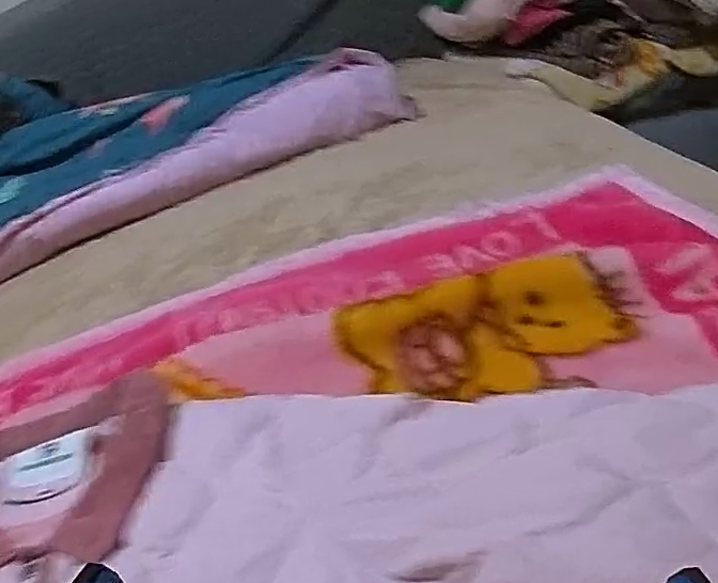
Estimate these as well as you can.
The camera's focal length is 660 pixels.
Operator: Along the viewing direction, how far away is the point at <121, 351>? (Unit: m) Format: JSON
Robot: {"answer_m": 0.635}
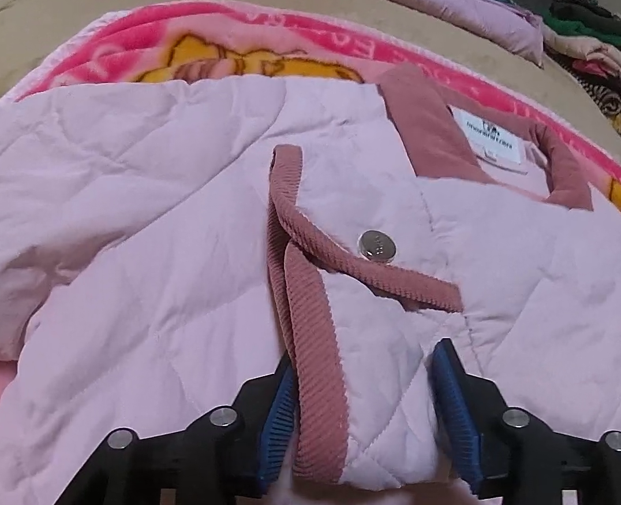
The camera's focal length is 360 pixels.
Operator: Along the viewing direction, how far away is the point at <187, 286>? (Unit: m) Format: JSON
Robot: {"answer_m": 0.133}
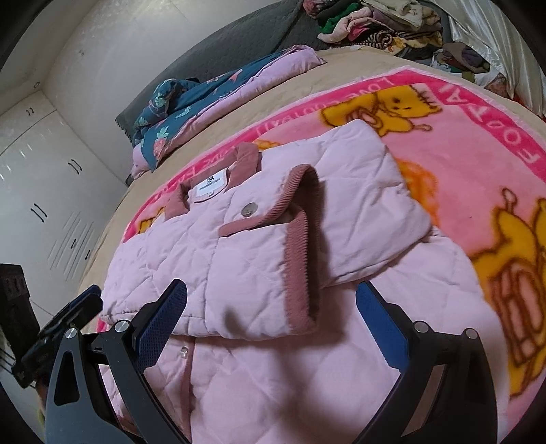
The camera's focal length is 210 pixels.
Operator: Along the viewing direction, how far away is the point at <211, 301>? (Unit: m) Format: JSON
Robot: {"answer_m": 0.163}
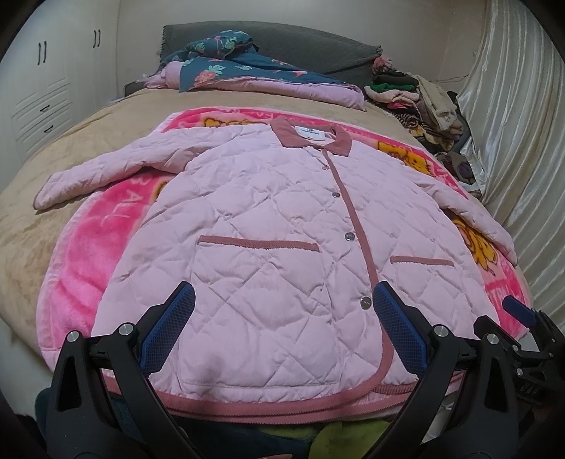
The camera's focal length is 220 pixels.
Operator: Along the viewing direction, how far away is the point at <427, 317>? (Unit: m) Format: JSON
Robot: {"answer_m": 0.206}
